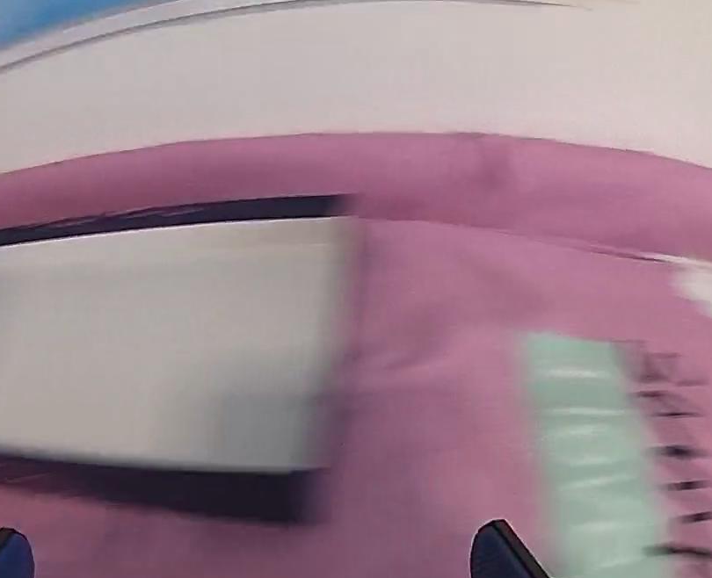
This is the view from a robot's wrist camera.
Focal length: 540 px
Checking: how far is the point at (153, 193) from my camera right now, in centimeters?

Approximately 37 centimeters.

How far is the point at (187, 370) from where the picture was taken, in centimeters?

23 centimeters.

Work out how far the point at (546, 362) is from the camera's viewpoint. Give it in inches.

Close to 9 inches.

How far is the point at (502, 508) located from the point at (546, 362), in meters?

It's about 0.08 meters.

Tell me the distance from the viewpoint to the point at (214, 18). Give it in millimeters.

The camera is 328 millimeters from the point at (214, 18).

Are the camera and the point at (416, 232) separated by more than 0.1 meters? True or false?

True.

